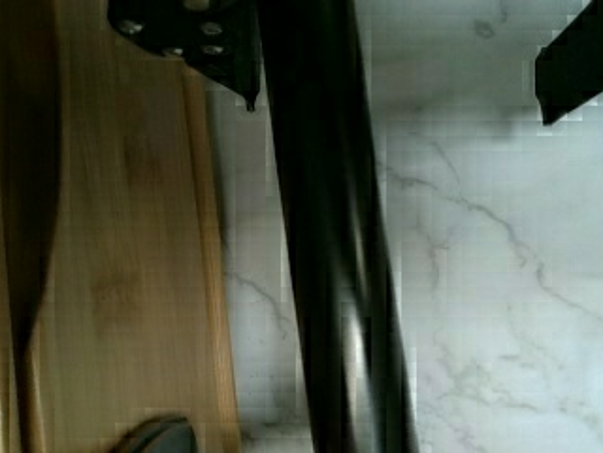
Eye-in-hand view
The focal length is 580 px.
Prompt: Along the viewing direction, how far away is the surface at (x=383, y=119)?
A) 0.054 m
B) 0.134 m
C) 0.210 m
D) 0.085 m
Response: C) 0.210 m

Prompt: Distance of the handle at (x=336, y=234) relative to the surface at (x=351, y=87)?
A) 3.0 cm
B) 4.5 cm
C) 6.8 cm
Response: A) 3.0 cm

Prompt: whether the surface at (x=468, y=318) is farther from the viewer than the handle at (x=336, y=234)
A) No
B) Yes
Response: B) Yes

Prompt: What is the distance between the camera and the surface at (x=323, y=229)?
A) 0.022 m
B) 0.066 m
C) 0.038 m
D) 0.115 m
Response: D) 0.115 m

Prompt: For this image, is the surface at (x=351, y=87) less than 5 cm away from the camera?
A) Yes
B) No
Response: B) No

